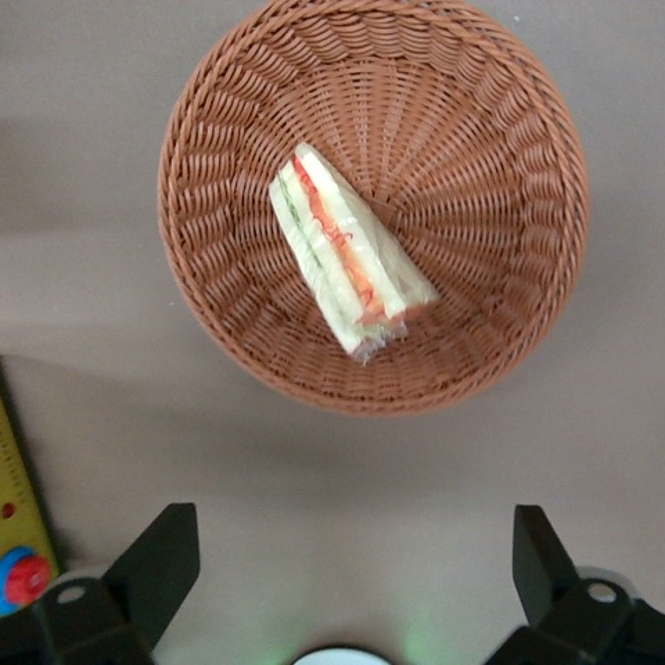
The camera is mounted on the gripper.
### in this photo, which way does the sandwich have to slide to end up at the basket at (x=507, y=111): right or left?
right

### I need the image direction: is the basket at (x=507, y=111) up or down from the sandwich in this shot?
up

